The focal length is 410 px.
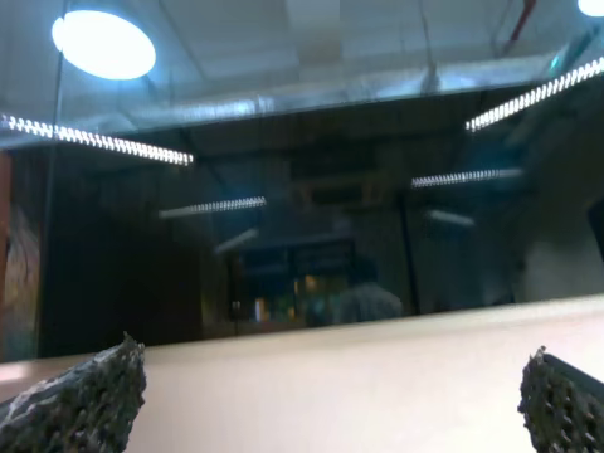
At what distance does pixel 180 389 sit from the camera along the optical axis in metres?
0.666

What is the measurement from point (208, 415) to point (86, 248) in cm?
44.0

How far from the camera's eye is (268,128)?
0.897m

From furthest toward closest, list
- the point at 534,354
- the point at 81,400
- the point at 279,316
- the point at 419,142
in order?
the point at 419,142 > the point at 279,316 > the point at 534,354 > the point at 81,400

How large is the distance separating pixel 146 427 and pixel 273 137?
1.918 ft

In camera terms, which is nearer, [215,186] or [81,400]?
[81,400]

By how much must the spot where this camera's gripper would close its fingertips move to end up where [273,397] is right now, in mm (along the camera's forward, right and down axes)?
(549, -51, 233)

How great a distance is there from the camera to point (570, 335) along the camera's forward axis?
602 millimetres

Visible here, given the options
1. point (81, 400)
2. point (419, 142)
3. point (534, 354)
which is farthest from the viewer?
point (419, 142)

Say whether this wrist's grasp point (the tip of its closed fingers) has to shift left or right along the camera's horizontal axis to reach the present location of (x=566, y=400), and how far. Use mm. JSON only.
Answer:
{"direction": "right", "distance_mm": 46}

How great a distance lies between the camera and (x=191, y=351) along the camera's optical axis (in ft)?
2.258

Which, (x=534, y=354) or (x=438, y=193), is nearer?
(x=534, y=354)

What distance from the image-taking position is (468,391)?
604mm

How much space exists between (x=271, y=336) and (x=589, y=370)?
1.664 ft

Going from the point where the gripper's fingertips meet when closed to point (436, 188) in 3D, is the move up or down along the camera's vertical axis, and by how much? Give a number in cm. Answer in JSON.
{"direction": "up", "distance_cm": 11.2}

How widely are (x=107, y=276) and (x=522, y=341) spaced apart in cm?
77.1

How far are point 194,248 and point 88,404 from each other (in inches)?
30.87

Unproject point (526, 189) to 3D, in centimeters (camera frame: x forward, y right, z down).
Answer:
(78.0, 45.1, -7.5)

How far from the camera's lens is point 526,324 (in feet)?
2.024

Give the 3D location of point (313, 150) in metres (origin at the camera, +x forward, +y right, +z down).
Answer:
(0.873, 0.028, -0.162)

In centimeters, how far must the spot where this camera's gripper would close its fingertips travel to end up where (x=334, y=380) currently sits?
58.2

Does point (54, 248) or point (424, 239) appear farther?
point (54, 248)

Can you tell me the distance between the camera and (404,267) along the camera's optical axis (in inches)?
30.19

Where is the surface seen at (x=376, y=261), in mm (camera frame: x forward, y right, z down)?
(780, 146, 67)

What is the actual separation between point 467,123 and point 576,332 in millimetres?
462

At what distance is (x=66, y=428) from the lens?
0.242 ft

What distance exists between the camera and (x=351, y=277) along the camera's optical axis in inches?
30.54
